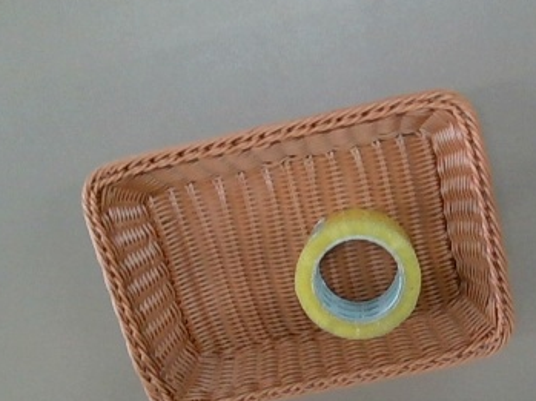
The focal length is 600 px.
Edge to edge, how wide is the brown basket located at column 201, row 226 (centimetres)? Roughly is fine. 24 centimetres
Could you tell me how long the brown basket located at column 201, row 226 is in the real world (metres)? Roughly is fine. 0.34 metres
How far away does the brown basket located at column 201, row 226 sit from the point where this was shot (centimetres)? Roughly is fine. 57 centimetres
